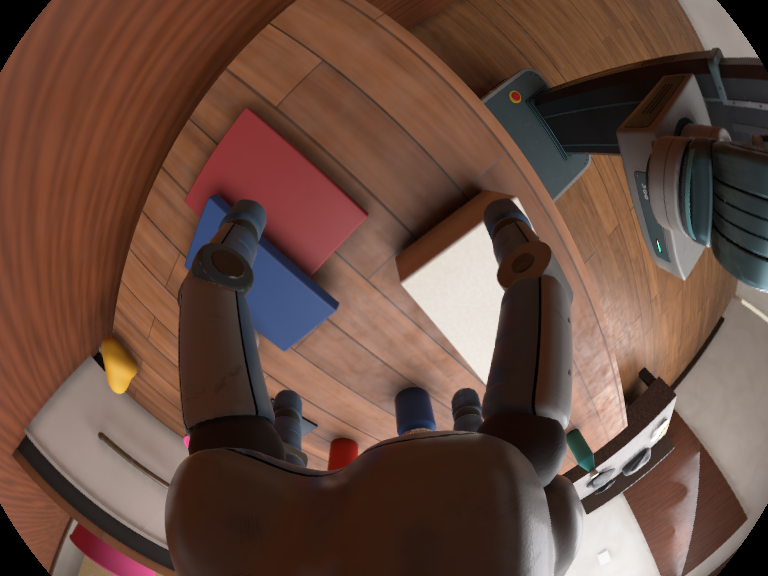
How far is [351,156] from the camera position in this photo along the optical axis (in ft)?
1.002

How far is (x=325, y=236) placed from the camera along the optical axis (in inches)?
12.71

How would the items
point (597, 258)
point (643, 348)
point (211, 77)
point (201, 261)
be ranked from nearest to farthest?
1. point (201, 261)
2. point (211, 77)
3. point (597, 258)
4. point (643, 348)

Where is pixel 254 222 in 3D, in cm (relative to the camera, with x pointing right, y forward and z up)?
(-5.8, 10.7, 2.9)

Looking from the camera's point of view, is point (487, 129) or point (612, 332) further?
point (612, 332)

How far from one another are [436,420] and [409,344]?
0.225 m

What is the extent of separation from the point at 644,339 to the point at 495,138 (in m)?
2.532

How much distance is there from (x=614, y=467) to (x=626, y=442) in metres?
0.709

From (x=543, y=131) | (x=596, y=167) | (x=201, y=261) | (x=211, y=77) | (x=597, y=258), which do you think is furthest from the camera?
(x=597, y=258)

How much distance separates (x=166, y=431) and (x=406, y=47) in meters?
1.085

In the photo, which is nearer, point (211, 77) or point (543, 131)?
point (211, 77)

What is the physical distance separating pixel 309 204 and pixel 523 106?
0.847 meters

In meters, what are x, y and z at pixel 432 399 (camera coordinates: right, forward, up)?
(0.095, 0.485, -0.219)

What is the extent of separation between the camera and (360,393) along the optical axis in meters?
0.471

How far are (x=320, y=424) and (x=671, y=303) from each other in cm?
284.5

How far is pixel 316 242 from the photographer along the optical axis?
325 mm

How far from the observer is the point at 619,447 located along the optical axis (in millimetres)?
1384

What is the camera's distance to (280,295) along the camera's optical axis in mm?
331

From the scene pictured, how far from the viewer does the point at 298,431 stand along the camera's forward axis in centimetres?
14.1

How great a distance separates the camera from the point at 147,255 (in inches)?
13.41

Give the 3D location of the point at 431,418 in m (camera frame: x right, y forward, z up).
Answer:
(0.080, 0.404, -0.219)

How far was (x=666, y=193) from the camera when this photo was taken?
0.459ft

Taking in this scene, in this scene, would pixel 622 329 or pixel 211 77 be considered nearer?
pixel 211 77
